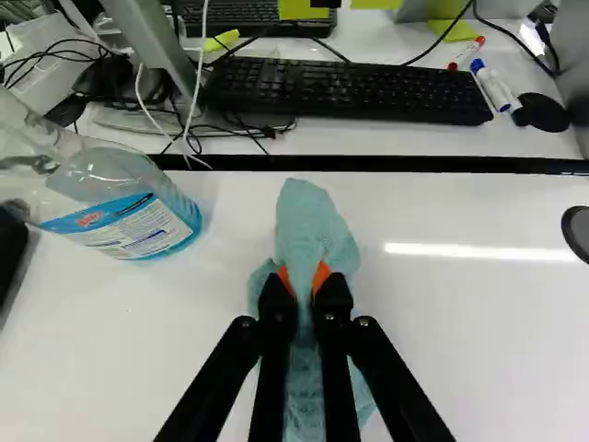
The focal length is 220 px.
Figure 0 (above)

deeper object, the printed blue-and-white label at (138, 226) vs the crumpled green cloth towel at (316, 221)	The printed blue-and-white label
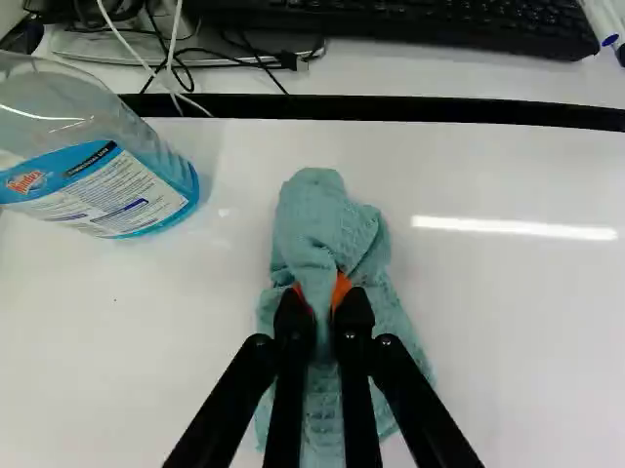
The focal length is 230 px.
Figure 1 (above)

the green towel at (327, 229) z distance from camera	5.8 inches
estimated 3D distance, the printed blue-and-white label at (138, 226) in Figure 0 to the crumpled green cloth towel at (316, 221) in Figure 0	7.0 inches
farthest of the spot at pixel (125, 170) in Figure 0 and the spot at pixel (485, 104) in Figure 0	The spot at pixel (485, 104) in Figure 0
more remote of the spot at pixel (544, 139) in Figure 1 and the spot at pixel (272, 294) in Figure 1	The spot at pixel (544, 139) in Figure 1
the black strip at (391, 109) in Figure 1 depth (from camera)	10.0 inches
